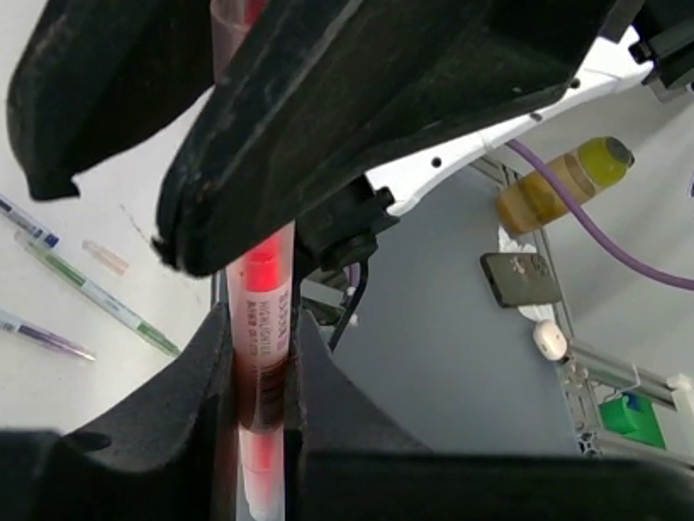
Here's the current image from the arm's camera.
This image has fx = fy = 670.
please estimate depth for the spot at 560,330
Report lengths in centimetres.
around 90.5 centimetres

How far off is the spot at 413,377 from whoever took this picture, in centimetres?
around 66.4 centimetres

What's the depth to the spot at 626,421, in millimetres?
around 908 millimetres

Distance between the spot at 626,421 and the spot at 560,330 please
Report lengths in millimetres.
around 148 millimetres

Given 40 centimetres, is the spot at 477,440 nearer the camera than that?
no

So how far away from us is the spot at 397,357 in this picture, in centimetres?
around 66.1 centimetres

